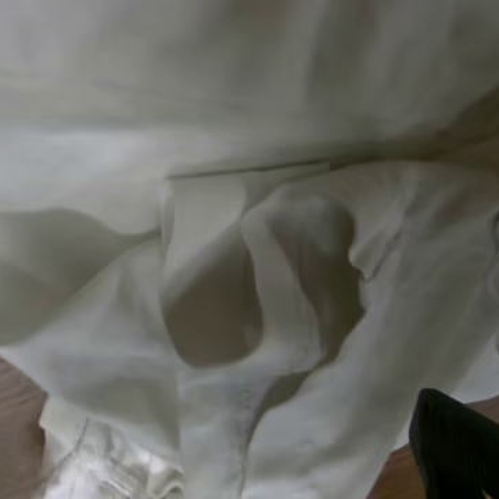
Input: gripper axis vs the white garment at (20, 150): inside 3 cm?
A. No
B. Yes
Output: A.
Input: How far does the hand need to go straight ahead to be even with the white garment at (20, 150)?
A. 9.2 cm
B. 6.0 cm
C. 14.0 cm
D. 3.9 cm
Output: D.
